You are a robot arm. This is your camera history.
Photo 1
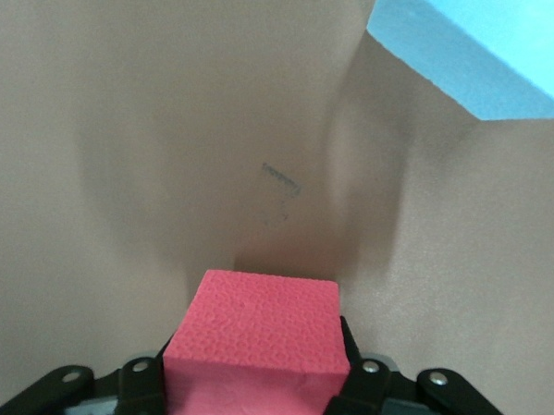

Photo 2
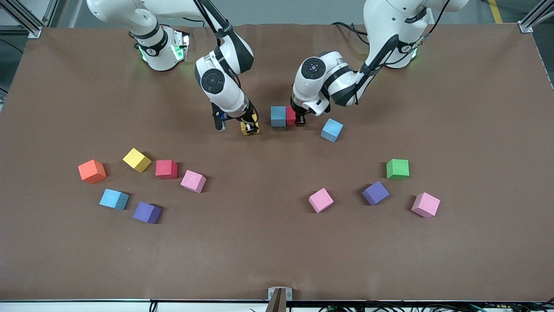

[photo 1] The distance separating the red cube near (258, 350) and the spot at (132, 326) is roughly 0.10 meters.
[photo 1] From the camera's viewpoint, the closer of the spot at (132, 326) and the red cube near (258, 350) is the red cube near (258, 350).
